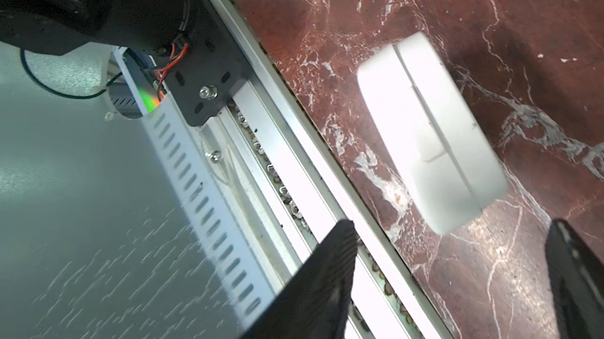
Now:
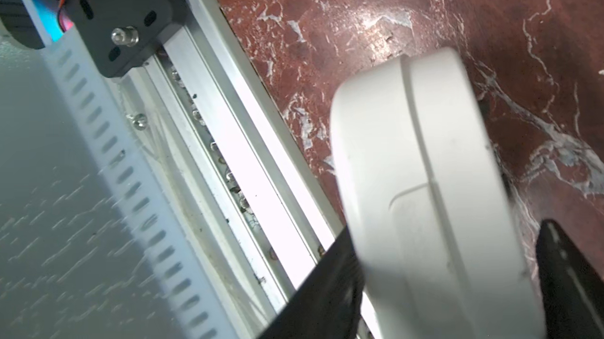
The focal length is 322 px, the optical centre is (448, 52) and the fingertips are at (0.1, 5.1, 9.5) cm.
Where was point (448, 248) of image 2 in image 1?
[428, 116]
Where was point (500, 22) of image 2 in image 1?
[467, 35]
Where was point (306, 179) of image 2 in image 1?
[341, 179]
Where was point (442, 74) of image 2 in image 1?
[415, 41]
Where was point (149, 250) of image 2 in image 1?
[220, 264]
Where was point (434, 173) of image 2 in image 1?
[415, 83]
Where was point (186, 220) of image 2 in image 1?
[250, 229]
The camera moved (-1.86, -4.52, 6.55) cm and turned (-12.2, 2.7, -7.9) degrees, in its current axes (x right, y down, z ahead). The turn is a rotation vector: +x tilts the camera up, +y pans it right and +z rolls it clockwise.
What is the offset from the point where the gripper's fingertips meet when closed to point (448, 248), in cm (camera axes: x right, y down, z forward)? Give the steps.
Same point in image 1: (428, 116)
Lens distortion: small
With the camera's turn undone = (428, 116) rotated by (12.2, -2.7, 7.9) degrees = (409, 43)
Parallax in y = 43 - 248 = -205 px
Pixels from centre = 43 - 52 = -9 px
Depth = (focal length × move down - pixels from centre × move ahead) / parallax = (322 × (-4.52) - (-9) × 6.55) / (-205) = (-1455.44 - (-58.95)) / (-205) = -1396.49 / (-205) = 6.8 cm
Right of the camera ≈ 0.0 cm
Down from the camera ≈ 3.9 cm
From the fingertips = (right, down, depth) - fingertips = (0.0, 3.9, 6.8) - (0.1, 5.1, 9.5) = (-0.1, -1.2, -2.7) cm
Would the fingertips close on that exact spot? no
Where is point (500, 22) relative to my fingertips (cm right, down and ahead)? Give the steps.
Same point in image 1: (467, 35)
Lens distortion: small
With the camera's turn undone = (467, 35) rotated by (12.2, -2.7, 7.9) degrees = (459, -33)
Parallax in y = -33 - 22 = -55 px
Pixels from centre = -33 - 52 = -85 px
Depth = (focal length × move down - pixels from centre × move ahead) / parallax = (322 × (-4.52) - (-85) × 6.55) / (-55) = (-1455.44 - (-556.75)) / (-55) = -898.69 / (-55) = 16.3 cm
Right of the camera = (x - centre x) × depth / focal length = (500 - 448) × 16.3 / 322 = 2.6 cm
Down from the camera = (y - centre y) × depth / focal length = (22 - 52) × 16.3 / 322 = -1.5 cm
From the fingertips = (right, down, depth) - fingertips = (2.6, -1.5, 16.3) - (0.1, 5.1, 9.5) = (2.5, -6.6, 6.8) cm
Would the fingertips close on that exact spot? no
